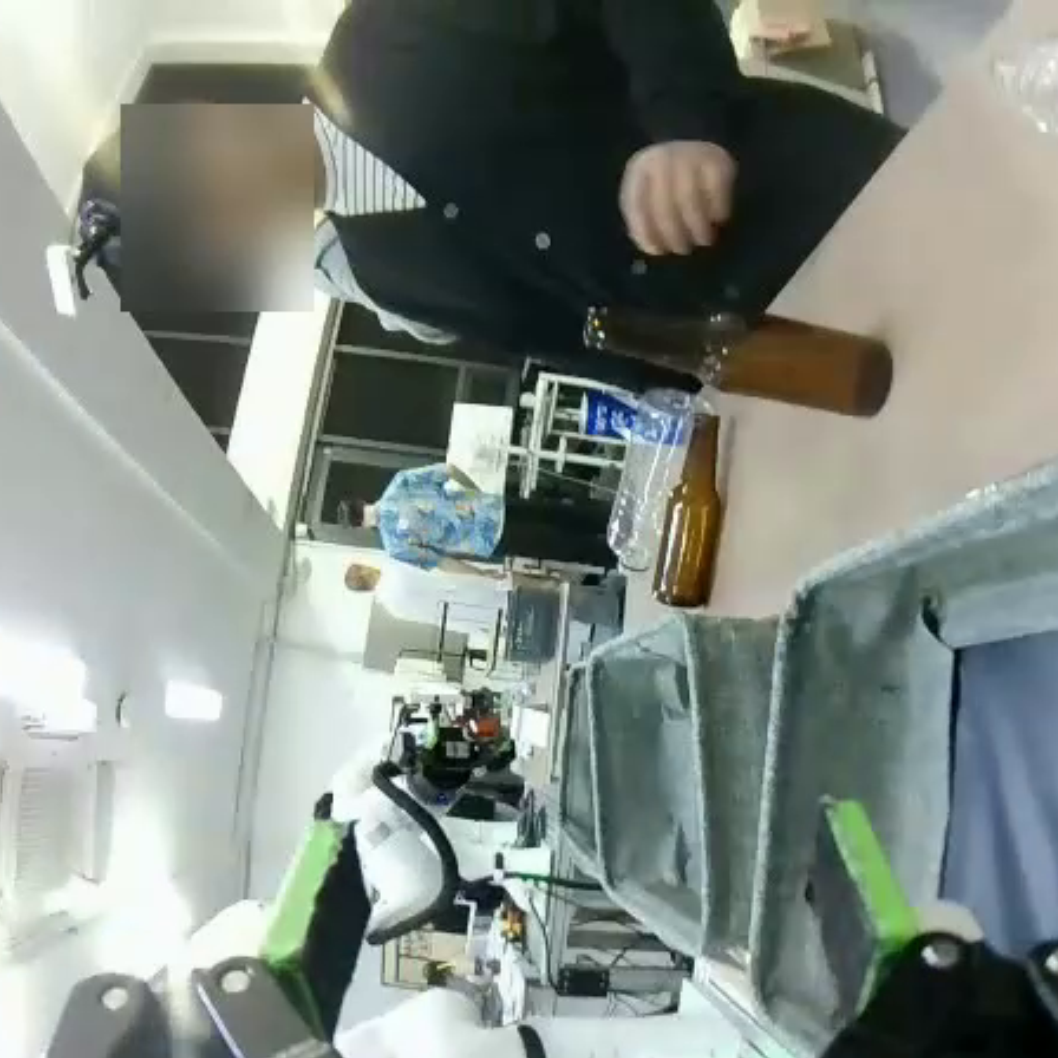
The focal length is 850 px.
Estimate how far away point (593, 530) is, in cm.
469.4
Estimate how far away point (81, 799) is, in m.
3.019
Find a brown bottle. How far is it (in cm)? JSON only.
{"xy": [782, 360], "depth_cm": 49.5}
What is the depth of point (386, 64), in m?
0.683
